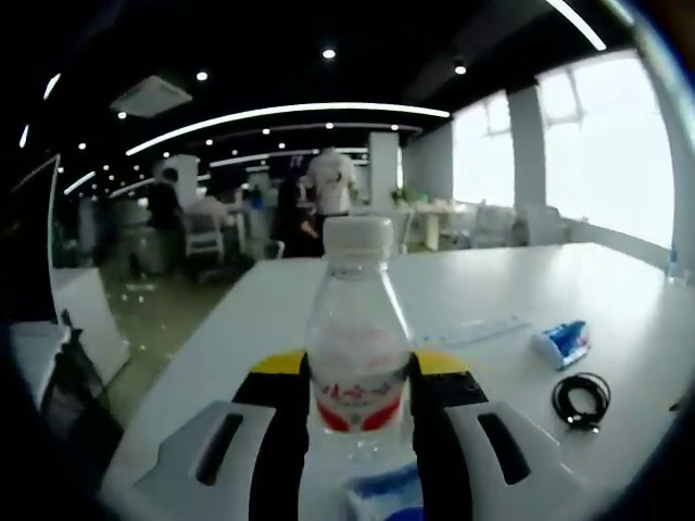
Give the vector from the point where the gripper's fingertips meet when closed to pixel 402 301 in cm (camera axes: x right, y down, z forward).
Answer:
(11.3, 6.2, 41.8)

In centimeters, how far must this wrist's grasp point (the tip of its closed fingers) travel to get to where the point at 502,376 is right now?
29.7

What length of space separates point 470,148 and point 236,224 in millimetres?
3993

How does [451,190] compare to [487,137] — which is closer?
[487,137]

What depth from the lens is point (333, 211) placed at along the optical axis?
237.7cm

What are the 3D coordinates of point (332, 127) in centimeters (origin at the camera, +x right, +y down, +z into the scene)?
(-53.4, -287.2, 463.6)

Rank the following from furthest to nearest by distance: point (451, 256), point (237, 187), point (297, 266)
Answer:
point (237, 187)
point (451, 256)
point (297, 266)

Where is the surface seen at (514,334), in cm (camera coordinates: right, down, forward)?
(31.0, 15.8, 35.6)

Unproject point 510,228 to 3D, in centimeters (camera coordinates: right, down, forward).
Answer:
(160.6, -27.2, 200.1)

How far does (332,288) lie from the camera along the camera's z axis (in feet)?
0.309

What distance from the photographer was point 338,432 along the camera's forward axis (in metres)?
0.100

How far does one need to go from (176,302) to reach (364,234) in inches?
117.25

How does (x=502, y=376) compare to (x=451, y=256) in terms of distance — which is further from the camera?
(x=451, y=256)

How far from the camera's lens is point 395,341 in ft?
0.297

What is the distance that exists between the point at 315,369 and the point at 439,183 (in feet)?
16.651

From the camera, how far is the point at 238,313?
0.480 m

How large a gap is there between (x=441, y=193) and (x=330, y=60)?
3383mm

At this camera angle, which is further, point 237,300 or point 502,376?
point 237,300

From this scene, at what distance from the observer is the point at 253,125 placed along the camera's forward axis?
13.179ft

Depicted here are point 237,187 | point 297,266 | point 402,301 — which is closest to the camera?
point 402,301

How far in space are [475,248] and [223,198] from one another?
320.4cm

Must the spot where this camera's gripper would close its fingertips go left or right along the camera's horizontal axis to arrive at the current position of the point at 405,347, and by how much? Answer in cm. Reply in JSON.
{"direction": "right", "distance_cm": 2.4}

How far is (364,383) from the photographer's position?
0.289ft

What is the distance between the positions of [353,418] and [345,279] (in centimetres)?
7.1

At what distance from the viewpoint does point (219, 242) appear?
7.608ft

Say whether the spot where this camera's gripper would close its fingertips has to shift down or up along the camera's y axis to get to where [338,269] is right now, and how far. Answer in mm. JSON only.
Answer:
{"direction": "up", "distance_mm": 44}

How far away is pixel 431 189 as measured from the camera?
4.937m
